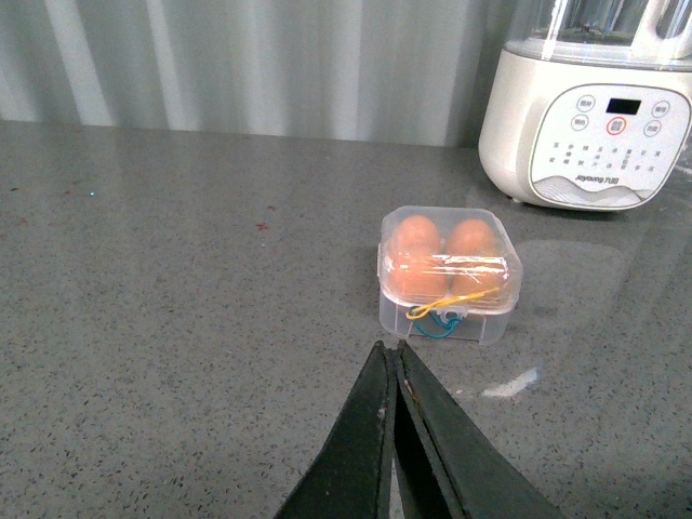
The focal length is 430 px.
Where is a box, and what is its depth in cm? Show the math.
Position in the image: (450, 270)
Opposite edges: (378, 271), (521, 278)
Size in the image = √((521 − 378)² + (278 − 271)²) = 143 px
True size ≈ 9.9 cm
Distance = focal length × true size ÷ size in the image = 430 × 9.9 ÷ 143 = 29.8 cm
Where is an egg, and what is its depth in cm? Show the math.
Position in the image: (416, 235)
Opposite edges: (393, 235), (439, 235)
Size in the image = 439 − 393 = 46 px
True size ≈ 3.8 cm
Distance = focal length × true size ÷ size in the image = 430 × 3.8 ÷ 46 = 35.5 cm
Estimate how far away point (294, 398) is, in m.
0.265
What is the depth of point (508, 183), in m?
0.524
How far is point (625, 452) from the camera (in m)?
0.244
